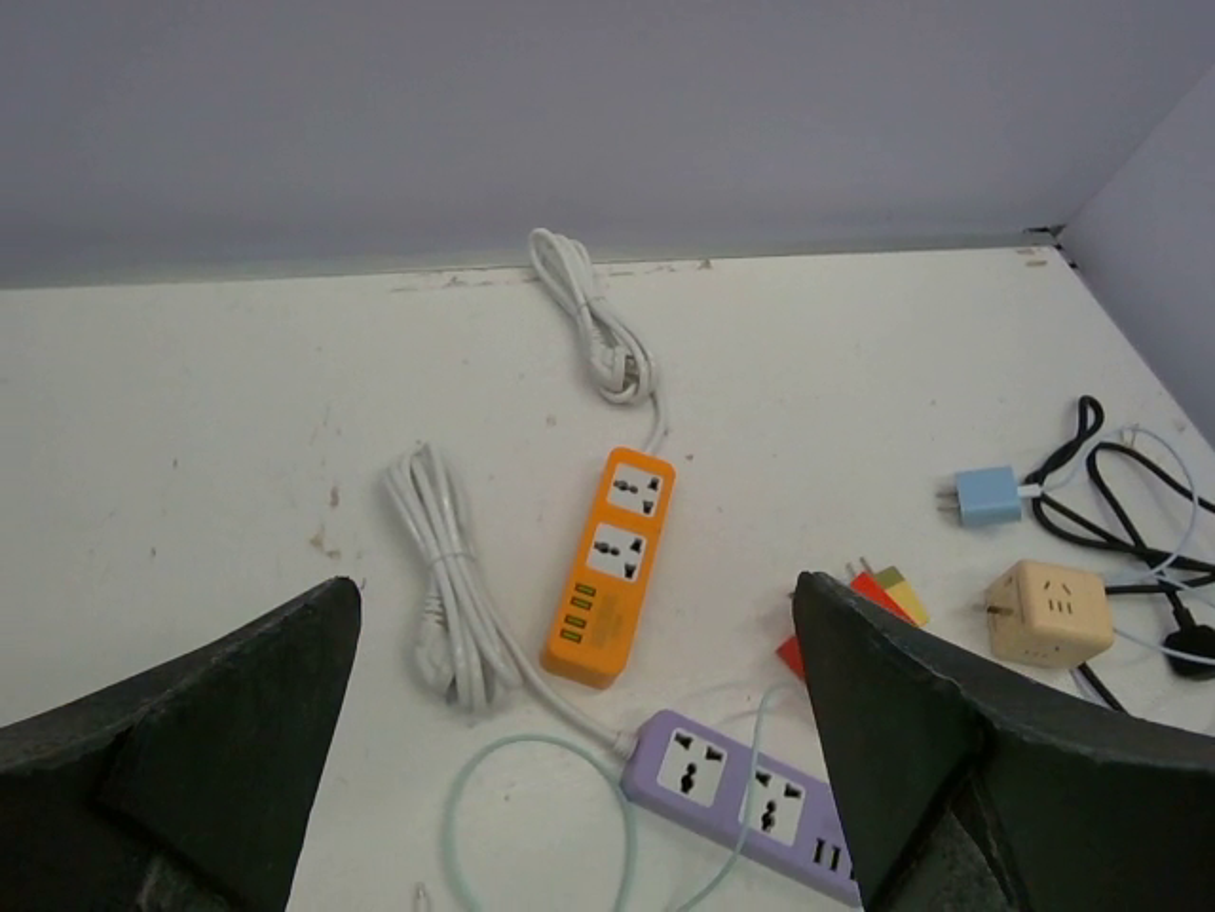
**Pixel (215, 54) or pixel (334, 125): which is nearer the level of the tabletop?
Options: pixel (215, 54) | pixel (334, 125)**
pixel (334, 125)

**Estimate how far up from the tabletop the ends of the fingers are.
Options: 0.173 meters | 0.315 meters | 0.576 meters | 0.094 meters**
0.315 meters

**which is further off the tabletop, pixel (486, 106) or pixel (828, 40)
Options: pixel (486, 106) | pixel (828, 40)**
pixel (828, 40)

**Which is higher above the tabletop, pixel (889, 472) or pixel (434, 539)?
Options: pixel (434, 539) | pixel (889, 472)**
pixel (434, 539)

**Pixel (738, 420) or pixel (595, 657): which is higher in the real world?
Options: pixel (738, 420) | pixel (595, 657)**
pixel (595, 657)

